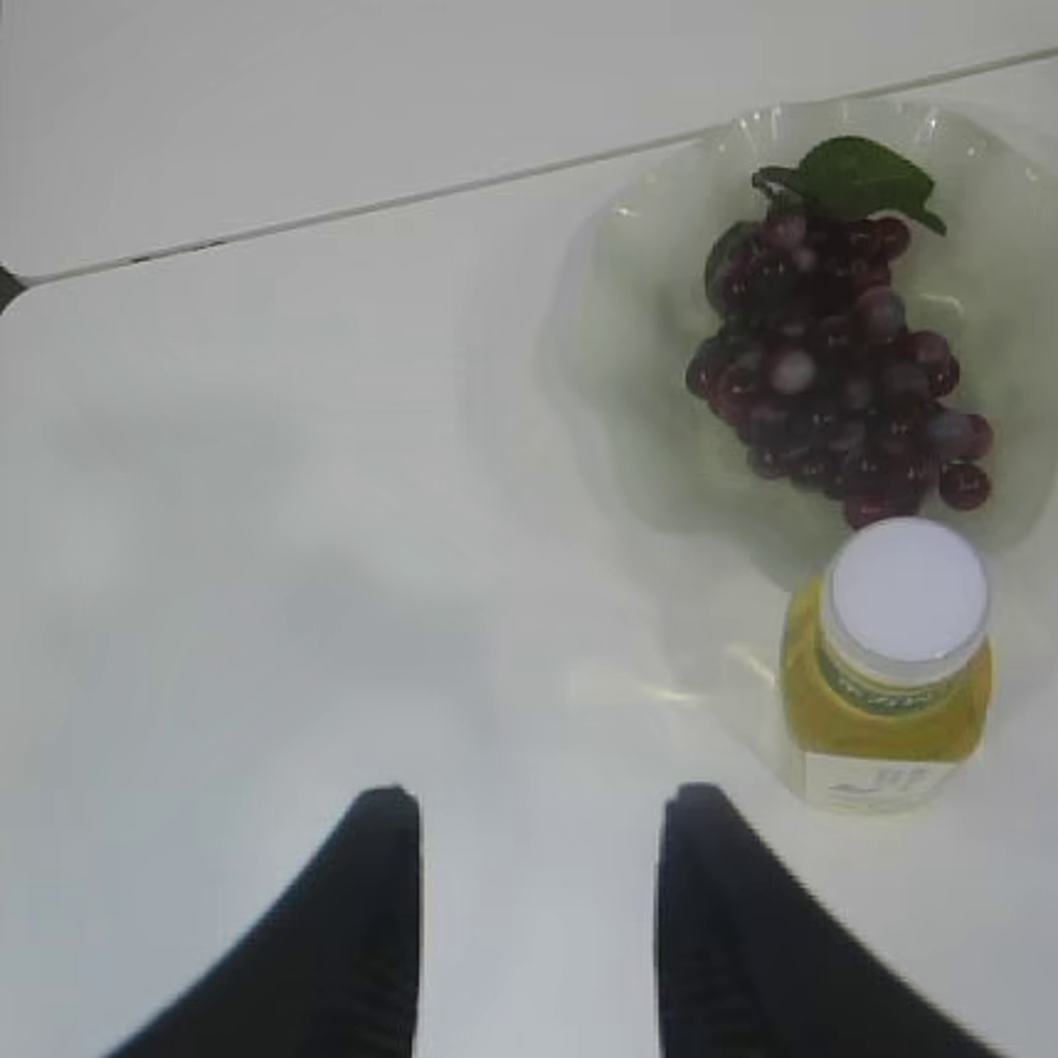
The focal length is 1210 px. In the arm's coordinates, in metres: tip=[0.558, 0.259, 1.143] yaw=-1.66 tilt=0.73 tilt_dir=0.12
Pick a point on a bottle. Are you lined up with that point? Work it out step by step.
Bottle: pixel (896, 669)
Where the gripper would land, going straight down: (702, 962)
Gap right in the picture ≈ 0.059 m
Gap up in the picture ≈ 0.066 m
Picture right, in the arm's axes = (cos(yaw), sin(yaw)) = (cos(-1.66), sin(-1.66)) = (-0.089, -0.996)
Picture up, in the arm's axes = (-sin(yaw), cos(yaw)) = (0.996, -0.089)
Move = gap right × picture right + gap up × picture up = 0.059 × (-0.089, -0.996) + 0.066 × (0.996, -0.089) = (0.060, -0.065) m
New position = tip + move = (0.558, 0.259) + (0.060, -0.065) = (0.618, 0.194) m
Distance to move = √(0.060² + (-0.065)²) = 0.088 m
Lined up (within 0.02 m)? 0.088 ≥ 0.02, so no
